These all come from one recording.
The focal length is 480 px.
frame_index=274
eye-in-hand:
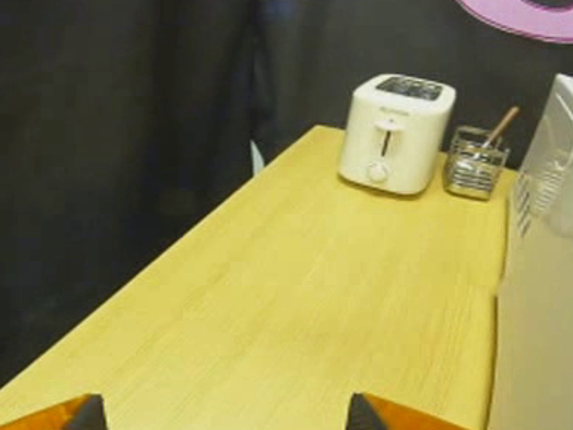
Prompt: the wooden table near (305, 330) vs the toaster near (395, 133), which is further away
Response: I think the toaster.

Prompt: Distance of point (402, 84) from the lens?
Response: It's about 66.2 centimeters away.

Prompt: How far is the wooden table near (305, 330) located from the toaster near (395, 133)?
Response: Estimated: 30.9 centimeters.

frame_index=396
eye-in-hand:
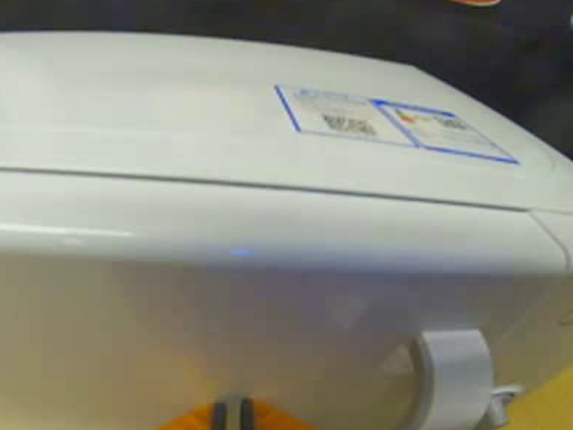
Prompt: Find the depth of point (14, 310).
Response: 9.2 centimeters.

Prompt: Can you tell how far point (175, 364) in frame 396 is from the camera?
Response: It's about 11.4 centimeters away.

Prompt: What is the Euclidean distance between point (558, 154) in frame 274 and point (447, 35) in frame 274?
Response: That's roughly 36.5 centimeters.

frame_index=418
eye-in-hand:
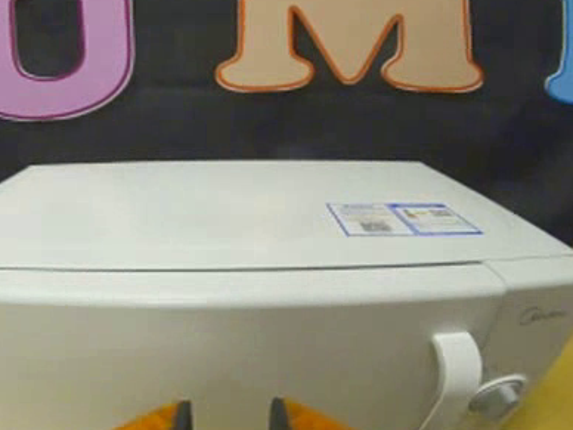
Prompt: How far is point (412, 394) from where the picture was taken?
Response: It's about 23.7 centimeters away.

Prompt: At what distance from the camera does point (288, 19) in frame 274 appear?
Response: The camera is 73.6 centimeters from point (288, 19) in frame 274.

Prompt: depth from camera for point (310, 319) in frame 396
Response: Point (310, 319) in frame 396 sits about 10.6 centimeters away.

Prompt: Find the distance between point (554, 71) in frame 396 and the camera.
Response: I'd say 49.6 centimeters.

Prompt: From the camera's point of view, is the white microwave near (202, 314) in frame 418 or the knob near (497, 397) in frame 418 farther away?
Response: The knob is the farther one.

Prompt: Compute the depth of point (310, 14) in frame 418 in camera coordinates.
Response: Around 53.4 centimeters.

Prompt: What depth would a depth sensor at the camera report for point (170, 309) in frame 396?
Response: The camera is 9.6 centimeters from point (170, 309) in frame 396.

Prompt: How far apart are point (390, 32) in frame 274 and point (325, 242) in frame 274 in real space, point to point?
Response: It's about 44.4 centimeters.

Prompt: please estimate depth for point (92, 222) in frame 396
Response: About 8.4 centimeters.

